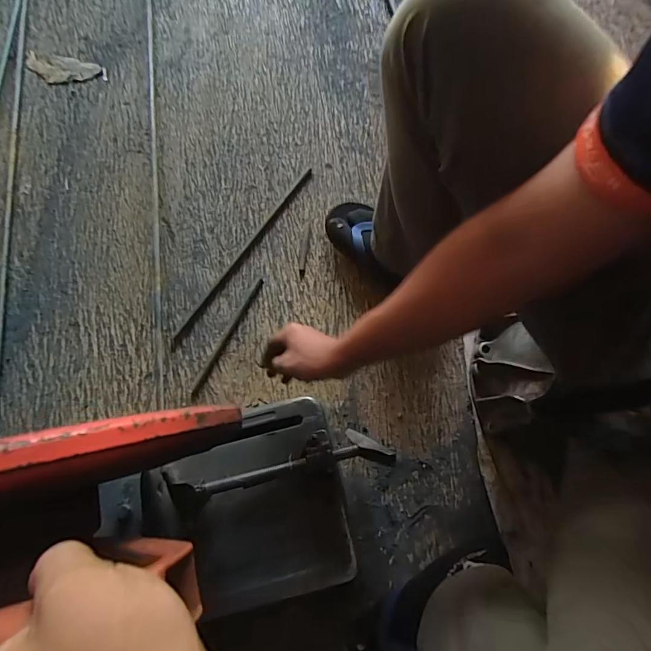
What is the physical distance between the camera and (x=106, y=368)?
0.694m

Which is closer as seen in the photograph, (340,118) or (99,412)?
(99,412)

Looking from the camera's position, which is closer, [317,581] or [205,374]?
[317,581]

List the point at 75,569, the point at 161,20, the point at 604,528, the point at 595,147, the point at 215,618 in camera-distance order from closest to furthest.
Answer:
the point at 75,569 < the point at 595,147 < the point at 604,528 < the point at 215,618 < the point at 161,20

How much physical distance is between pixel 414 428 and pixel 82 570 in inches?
22.52

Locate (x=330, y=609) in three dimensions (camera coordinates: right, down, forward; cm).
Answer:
(0.6, 40.0, 58.3)

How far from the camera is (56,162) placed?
802mm

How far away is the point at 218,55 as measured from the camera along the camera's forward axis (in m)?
0.865

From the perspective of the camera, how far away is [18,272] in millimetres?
743

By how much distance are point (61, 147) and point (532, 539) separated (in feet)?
3.531

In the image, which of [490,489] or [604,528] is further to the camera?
[490,489]

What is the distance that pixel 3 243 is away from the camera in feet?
2.487

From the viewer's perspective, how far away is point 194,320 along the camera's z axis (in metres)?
0.710

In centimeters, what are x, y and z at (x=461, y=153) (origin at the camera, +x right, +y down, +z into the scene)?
(11.2, -14.3, 34.2)

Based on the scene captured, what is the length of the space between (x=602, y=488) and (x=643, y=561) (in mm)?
59

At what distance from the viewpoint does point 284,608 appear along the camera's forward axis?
0.573 metres

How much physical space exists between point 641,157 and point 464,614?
436 mm

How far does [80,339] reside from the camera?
706 mm

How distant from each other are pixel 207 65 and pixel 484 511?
3.223ft

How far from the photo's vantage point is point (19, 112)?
0.841 metres

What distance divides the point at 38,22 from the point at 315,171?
724mm

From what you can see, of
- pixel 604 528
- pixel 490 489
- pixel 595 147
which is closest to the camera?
pixel 595 147

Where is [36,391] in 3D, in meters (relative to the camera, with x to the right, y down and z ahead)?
(-0.478, 0.108, 0.683)
